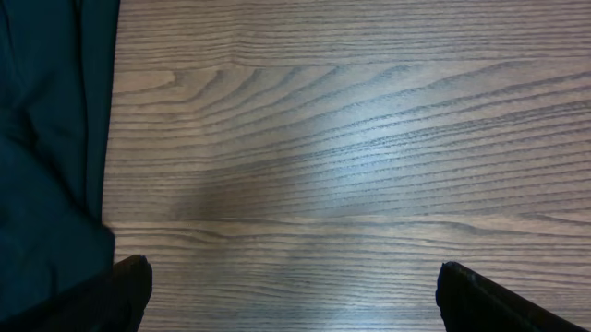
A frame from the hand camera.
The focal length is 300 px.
1. State the distance between the gripper fingertips and the black garment at (56, 31). (Unit: cm) Tell me briefly.
The distance from the fingertips to the black garment at (56, 31) is 27 centimetres.
